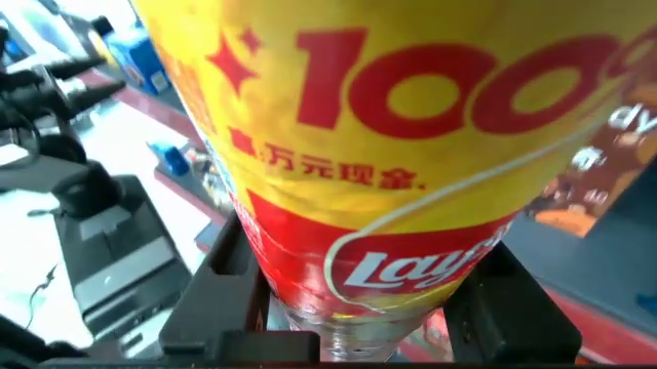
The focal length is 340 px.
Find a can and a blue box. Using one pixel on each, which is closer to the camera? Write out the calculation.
Can: at (393, 114), depth: about 3.8 cm
Blue box: at (128, 42), depth: about 58.9 cm
Comparison: 3.8 < 58.9
Closer: can
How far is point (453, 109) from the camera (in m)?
0.038
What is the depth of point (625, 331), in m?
0.252
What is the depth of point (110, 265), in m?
0.478
